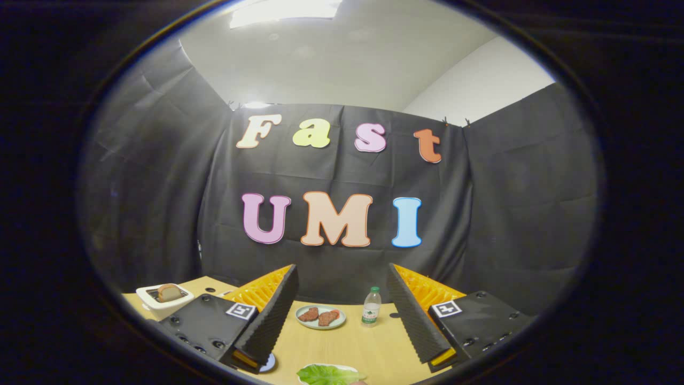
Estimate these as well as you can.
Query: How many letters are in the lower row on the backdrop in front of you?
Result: There are three letters in the lower row.
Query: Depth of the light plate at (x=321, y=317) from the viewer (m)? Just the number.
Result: 0.56
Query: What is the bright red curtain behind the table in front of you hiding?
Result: The curtain is black, not red, and what's behind it can't be seen.
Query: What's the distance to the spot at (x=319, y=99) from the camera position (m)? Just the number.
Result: 2.22
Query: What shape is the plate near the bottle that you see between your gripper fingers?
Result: Round
